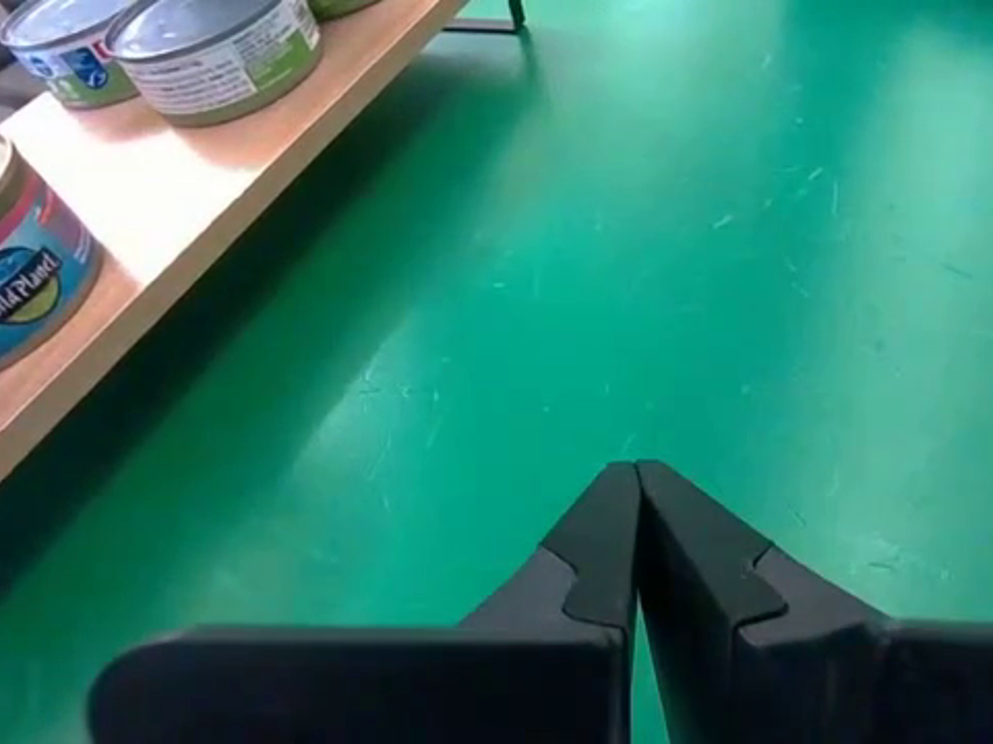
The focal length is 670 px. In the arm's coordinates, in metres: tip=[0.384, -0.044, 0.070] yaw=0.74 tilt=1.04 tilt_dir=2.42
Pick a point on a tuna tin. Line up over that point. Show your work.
Tuna tin: at (81, 79)
Going straight down, the gripper lands at: (681, 638)
Error right in the image ~ -0.249 m
Error up in the image ~ 0.251 m
Image right, in the arm's axes = (cos(yaw), sin(yaw)) = (cos(0.74), sin(0.74)) = (0.738, 0.674)
Image up, in the arm's axes = (-sin(yaw), cos(yaw)) = (-0.674, 0.738)
Move = error right * image right + error up * image up = -0.249 * (0.738, 0.674) + 0.251 * (-0.674, 0.738) = (-0.353, 0.017) m
Target = tip + move = (0.384, -0.044) + (-0.353, 0.017) = (0.031, -0.027) m
Distance to move = sqrt((-0.353)**2 + 0.017**2) = 0.353 m
Lined up to begin with (within 0.02 m)? 0.353 >= 0.02, so no
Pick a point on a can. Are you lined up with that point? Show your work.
Can: at (7, 255)
Going straight down, the gripper lands at: (681, 638)
Error right in the image ~ -0.189 m
Error up in the image ~ 0.104 m
Image right, in the arm's axes = (cos(yaw), sin(yaw)) = (cos(0.74), sin(0.74)) = (0.738, 0.674)
Image up, in the arm's axes = (-sin(yaw), cos(yaw)) = (-0.674, 0.738)
Move = error right * image right + error up * image up = -0.189 * (0.738, 0.674) + 0.104 * (-0.674, 0.738) = (-0.210, -0.051) m
Target = tip + move = (0.384, -0.044) + (-0.210, -0.051) = (0.174, -0.095) m
Distance to move = sqrt((-0.210)**2 + (-0.051)**2) = 0.216 m
Lined up (within 0.02 m)? 0.216 >= 0.02, so no
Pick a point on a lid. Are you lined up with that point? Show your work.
Lid: at (145, 34)
Going straight down, the gripper lands at: (681, 638)
Error right in the image ~ -0.192 m
Error up in the image ~ 0.232 m
Image right, in the arm's axes = (cos(yaw), sin(yaw)) = (cos(0.74), sin(0.74)) = (0.738, 0.674)
Image up, in the arm's axes = (-sin(yaw), cos(yaw)) = (-0.674, 0.738)
Move = error right * image right + error up * image up = -0.192 * (0.738, 0.674) + 0.232 * (-0.674, 0.738) = (-0.298, 0.042) m
Target = tip + move = (0.384, -0.044) + (-0.298, 0.042) = (0.086, -0.002) m
Distance to move = sqrt((-0.298)**2 + 0.042**2) = 0.301 m
Lined up (within 0.02 m)? 0.301 >= 0.02, so no
